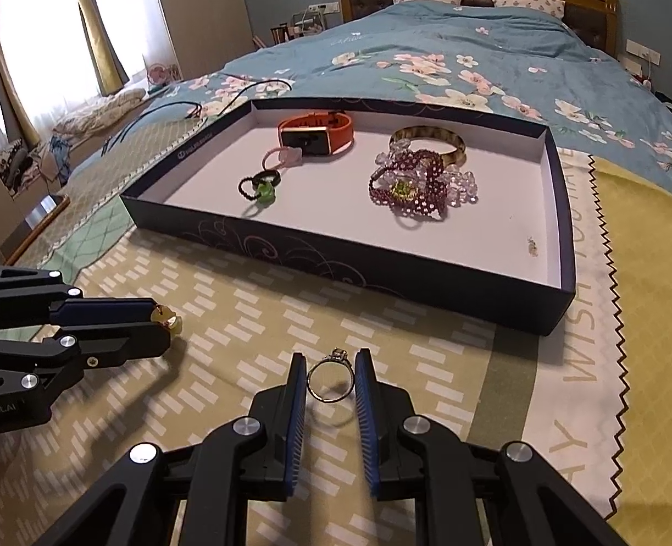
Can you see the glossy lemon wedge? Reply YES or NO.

NO

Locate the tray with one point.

x=349, y=260

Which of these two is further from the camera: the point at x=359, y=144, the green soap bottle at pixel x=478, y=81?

no green soap bottle in this image

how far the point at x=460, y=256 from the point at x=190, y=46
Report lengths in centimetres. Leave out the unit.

267.7

